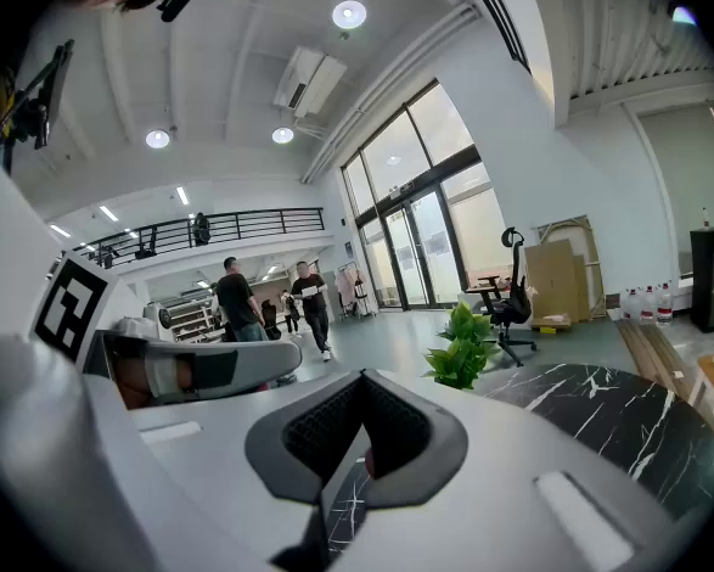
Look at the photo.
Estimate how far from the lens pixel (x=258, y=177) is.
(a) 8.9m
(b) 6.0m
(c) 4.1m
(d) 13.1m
(c) 4.1m

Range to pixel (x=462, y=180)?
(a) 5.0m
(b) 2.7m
(b) 2.7m

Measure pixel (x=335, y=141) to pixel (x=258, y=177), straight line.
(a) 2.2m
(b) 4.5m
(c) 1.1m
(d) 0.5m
(a) 2.2m

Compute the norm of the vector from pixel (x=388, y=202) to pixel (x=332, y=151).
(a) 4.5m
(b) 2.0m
(b) 2.0m

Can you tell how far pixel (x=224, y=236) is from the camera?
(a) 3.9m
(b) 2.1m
(a) 3.9m

